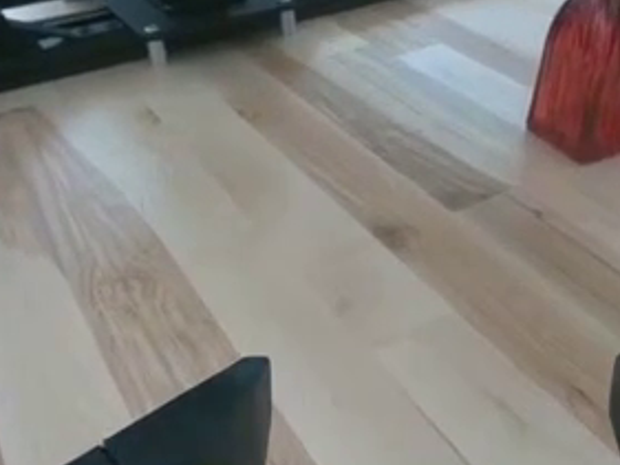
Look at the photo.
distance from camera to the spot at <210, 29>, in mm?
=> 539 mm
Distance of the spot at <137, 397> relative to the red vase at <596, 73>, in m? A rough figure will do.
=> 0.28 m
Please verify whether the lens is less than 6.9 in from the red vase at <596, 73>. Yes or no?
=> No
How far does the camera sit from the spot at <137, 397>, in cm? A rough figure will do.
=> 27 cm
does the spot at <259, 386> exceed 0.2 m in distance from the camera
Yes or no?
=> No
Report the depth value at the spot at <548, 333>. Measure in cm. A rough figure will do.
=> 28 cm
